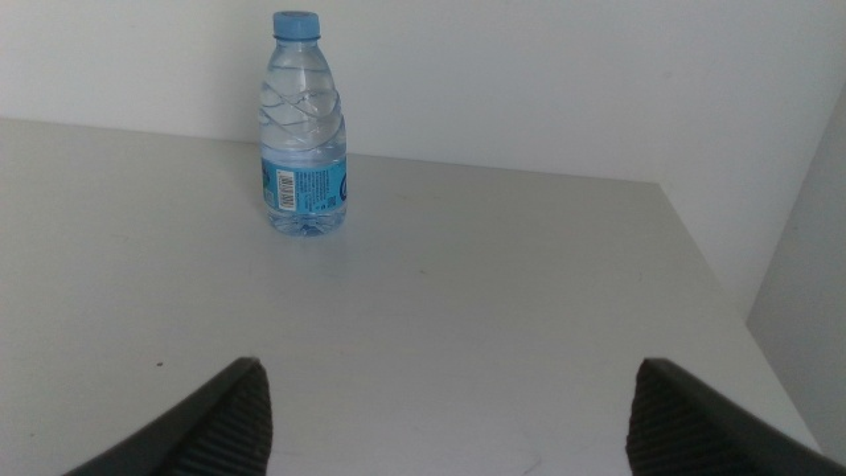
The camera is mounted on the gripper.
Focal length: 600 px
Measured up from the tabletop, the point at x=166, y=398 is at zero centimetres.
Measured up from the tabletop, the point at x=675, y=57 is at fourteen centimetres.
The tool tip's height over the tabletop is sixteen centimetres.
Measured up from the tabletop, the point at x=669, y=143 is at five centimetres.
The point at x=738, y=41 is sixteen centimetres above the tabletop.
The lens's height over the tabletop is twenty-four centimetres.
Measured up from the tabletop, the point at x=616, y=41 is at fifteen centimetres.
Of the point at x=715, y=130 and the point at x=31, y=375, the point at x=715, y=130 is higher.
